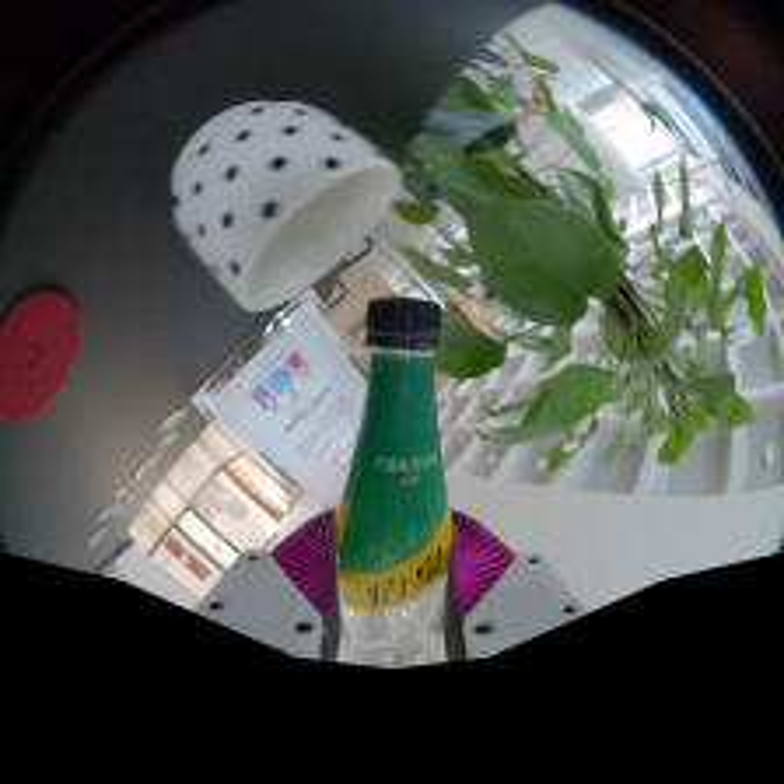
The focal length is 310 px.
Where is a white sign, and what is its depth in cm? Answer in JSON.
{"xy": [299, 397], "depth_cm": 45.7}
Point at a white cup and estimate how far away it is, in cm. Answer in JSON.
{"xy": [267, 197], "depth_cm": 7.4}
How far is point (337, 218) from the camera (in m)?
0.111
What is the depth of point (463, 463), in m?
4.924
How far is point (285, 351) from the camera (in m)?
0.432
